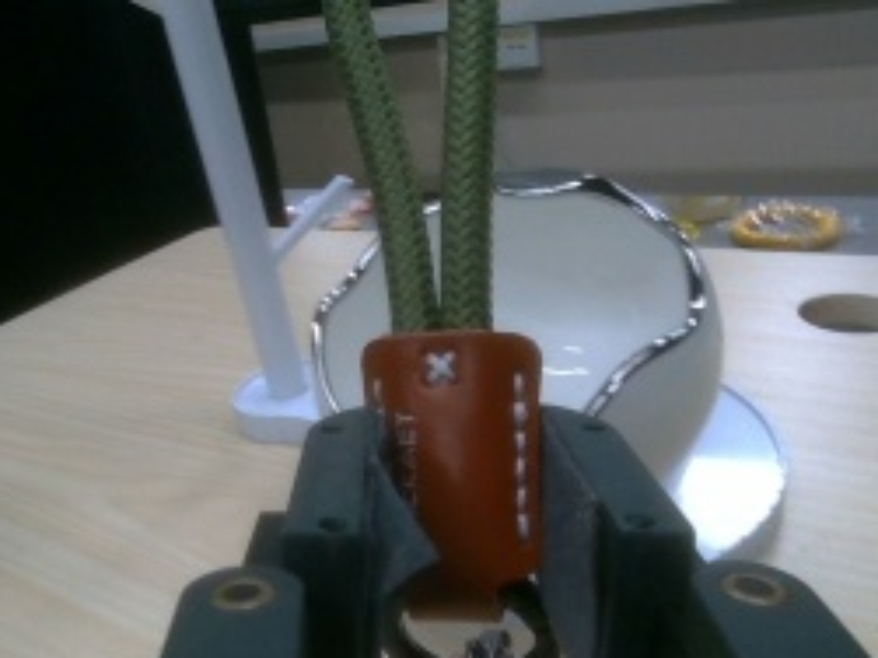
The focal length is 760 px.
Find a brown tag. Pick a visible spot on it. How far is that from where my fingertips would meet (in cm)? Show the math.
Where the fingertips would meet: pixel (447, 464), depth ~ 11.2 cm
Brown tag: pixel (445, 379), depth ~ 9.3 cm
Ahead = object depth - fingertip depth = 9.3 - 11.2 = -1.9 cm
Right of the fingertips ~ -0.2 cm
Down from the fingertips ~ -1.1 cm
Total distance = sqrt(ahead**2 + right**2 + down**2) = sqrt((-1.9)**2 + (-0.2)**2 + (-1.1)**2) = 2.2 cm
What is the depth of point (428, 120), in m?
1.683
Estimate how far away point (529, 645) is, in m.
0.096
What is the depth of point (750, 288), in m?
0.432
